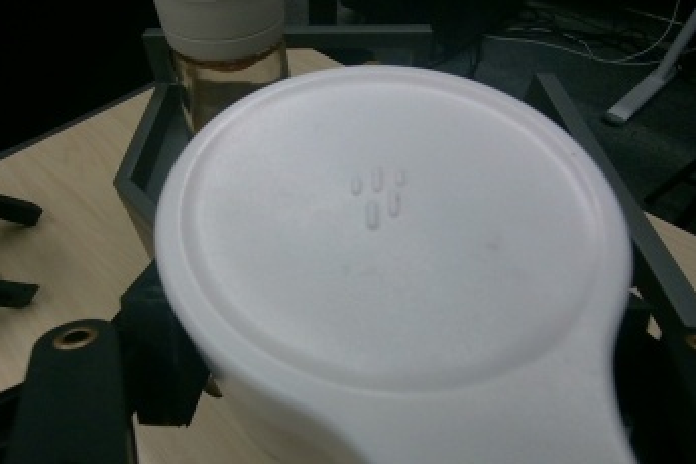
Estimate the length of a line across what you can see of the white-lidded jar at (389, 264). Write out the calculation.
Physical size: about 7.7 cm
Endpoints: (158, 264), (630, 264)
Size in the image = 630 - 158 = 472 px
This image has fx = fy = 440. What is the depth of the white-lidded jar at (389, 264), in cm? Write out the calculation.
Depth = focal length * physical size / size in the image = 440 * 7.7 / 472 = 7.2 cm
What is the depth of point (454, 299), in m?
0.07
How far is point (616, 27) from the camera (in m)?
2.32
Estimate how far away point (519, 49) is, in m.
2.24
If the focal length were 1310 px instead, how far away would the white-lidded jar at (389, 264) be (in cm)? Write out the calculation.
Depth = focal length * physical size / size in the image = 1310 * 7.7 / 472 = 21.4 cm
